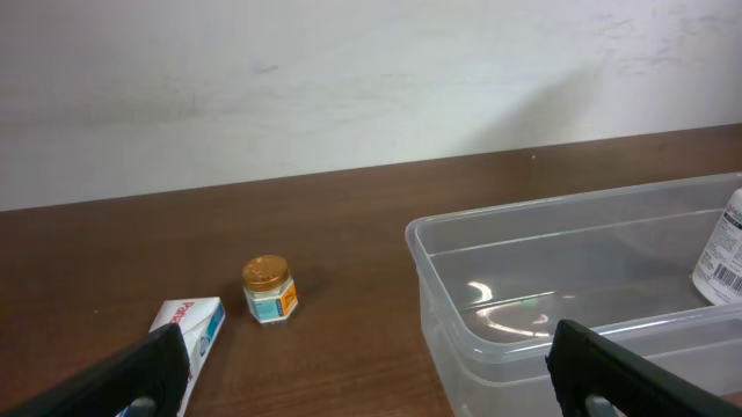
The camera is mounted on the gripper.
- The bottle @ column 717, row 272 would end up on which side, left or right, if the picture were turned through 180°?
- Left.
- For a grab at the centre of this view, which way would the grab be too far relative to the box @ column 583, row 258, right or left?
- Left.
- Which word, right or left, makes 'the jar is not to the ___ of the gripper' false from the camera's view?
- Left.
- Which edge of the image, left or right, is the gripper closer to than the jar is?
- Right.
- Is the left half of the image free of the part of the box @ column 583, row 258?
- Yes.
